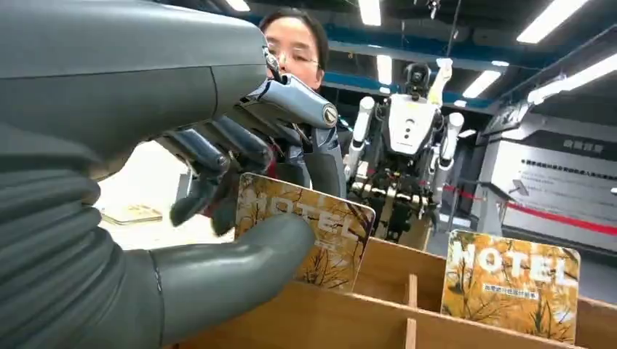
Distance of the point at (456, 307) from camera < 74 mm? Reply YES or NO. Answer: NO
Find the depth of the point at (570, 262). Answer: 99 mm
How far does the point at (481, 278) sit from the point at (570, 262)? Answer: 29 mm
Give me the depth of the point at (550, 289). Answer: 99 mm
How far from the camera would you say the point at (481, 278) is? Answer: 102 mm
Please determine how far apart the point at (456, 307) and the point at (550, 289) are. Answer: 30 mm
